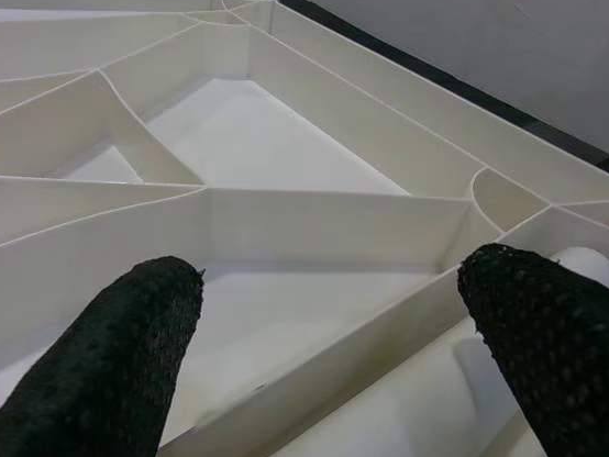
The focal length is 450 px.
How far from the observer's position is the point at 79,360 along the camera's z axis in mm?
61

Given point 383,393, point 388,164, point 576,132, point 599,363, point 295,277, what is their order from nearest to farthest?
1. point 599,363
2. point 383,393
3. point 295,277
4. point 388,164
5. point 576,132

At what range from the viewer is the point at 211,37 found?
0.275 meters

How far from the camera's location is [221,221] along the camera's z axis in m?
0.163

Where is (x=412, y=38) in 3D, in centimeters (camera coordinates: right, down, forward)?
(10.0, -17.5, 41.6)

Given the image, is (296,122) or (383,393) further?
(296,122)

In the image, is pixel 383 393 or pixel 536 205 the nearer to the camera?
pixel 383 393

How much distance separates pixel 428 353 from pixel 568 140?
292 millimetres

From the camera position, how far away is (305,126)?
26.5 centimetres

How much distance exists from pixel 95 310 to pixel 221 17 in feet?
0.844

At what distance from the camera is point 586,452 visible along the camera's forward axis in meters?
0.064

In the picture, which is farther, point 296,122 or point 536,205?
point 296,122

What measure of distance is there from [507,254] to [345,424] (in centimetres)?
5.8

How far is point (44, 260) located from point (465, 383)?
12.2 cm

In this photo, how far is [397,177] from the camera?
0.237m

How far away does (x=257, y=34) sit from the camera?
0.277 m

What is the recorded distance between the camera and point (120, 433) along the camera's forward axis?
0.210 feet

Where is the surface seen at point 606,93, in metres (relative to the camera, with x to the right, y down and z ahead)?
(0.220, -0.098, 0.326)

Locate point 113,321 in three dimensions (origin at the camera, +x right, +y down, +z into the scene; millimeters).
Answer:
(-29, 14, 68)

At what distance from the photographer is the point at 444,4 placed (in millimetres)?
386

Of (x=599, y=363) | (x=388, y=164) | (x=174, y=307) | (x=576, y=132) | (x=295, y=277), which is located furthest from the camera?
(x=576, y=132)

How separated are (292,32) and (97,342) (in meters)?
0.297

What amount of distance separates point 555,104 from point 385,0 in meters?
0.183
